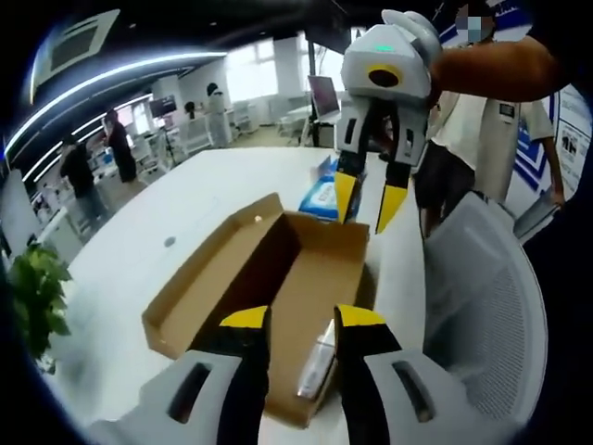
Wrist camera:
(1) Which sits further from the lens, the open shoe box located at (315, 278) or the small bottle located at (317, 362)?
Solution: the open shoe box
